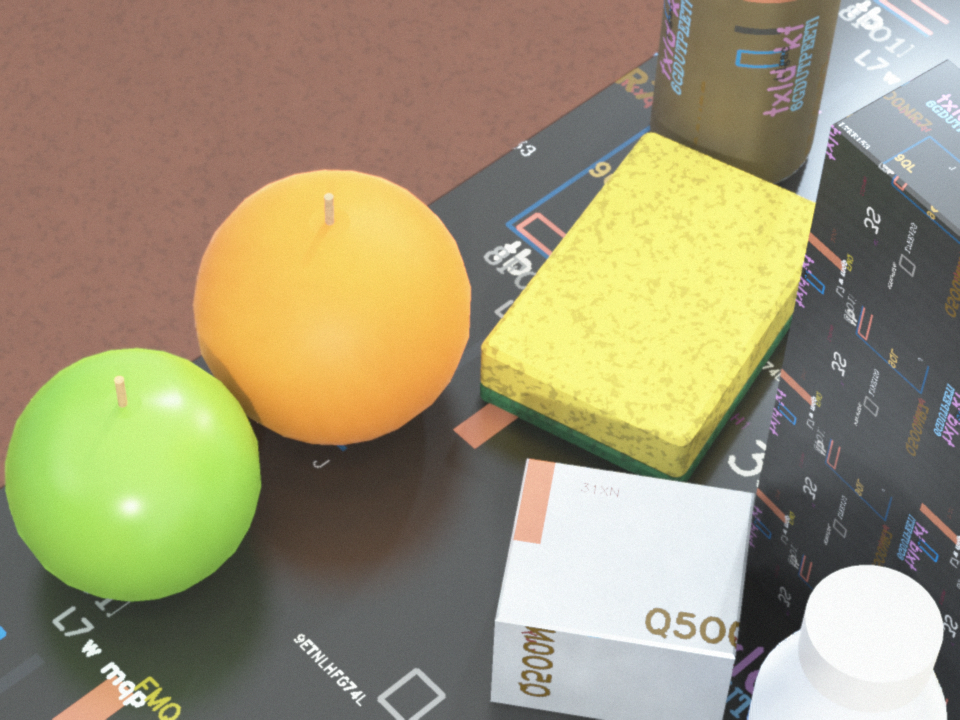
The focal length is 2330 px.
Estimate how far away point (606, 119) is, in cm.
76.3
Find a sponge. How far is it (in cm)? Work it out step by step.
Position in the image: (653, 311)
Opposite edges: (560, 242), (758, 373)
Span in the image = √((758 − 560)² + (373 − 242)²) = 237 px
Actual span ≈ 7.0 cm
Distance from the camera = focal length × actual span ÷ span in the image = 2330 × 7.0 ÷ 237 = 68.8 cm
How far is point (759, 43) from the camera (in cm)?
68.9
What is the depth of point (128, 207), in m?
1.650
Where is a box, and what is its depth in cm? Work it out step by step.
Position in the image: (621, 595)
Opposite edges: (503, 579), (739, 615)
Span in the image = √((739 − 503)² + (615 − 579)²) = 239 px
Actual span ≈ 6.1 cm
Distance from the camera = focal length × actual span ÷ span in the image = 2330 × 6.1 ÷ 239 = 59.5 cm
